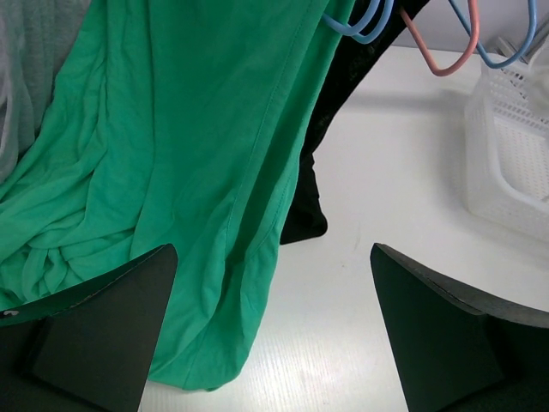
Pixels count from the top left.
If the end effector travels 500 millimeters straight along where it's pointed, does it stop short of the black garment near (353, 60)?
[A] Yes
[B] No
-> B
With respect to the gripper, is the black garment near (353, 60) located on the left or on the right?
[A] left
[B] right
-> B
